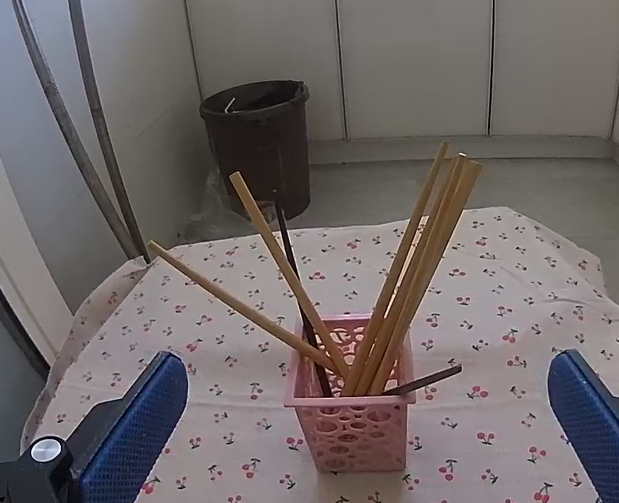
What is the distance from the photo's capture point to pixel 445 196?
0.825 ft

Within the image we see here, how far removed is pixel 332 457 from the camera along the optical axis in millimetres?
295

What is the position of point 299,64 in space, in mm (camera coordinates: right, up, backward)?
(-36, 488, -1102)

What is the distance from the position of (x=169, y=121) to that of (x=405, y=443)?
94.1 centimetres

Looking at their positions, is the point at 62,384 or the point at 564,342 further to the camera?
the point at 62,384

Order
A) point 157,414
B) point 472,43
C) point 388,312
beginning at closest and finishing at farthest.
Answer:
point 157,414 → point 388,312 → point 472,43

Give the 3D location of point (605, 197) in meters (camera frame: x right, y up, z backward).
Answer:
(0.785, 0.140, -0.999)

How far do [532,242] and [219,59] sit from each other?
0.962 meters

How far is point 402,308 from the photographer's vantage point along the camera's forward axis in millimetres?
270

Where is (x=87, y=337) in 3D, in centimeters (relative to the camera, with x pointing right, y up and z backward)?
(-27.0, -10.3, -48.4)

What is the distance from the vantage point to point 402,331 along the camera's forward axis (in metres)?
0.275

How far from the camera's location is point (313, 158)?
4.182ft

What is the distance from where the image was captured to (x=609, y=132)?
1.083 meters

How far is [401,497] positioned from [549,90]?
1146 mm

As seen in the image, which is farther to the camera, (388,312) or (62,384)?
(62,384)

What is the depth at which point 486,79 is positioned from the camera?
1.059 meters

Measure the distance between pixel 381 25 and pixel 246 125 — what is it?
44.1cm

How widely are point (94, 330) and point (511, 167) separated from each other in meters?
1.135

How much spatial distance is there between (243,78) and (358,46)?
12.63 inches

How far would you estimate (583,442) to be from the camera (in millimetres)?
80

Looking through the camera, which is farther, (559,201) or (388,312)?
(559,201)

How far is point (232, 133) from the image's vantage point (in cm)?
94.6

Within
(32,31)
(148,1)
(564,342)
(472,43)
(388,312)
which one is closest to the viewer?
(388,312)
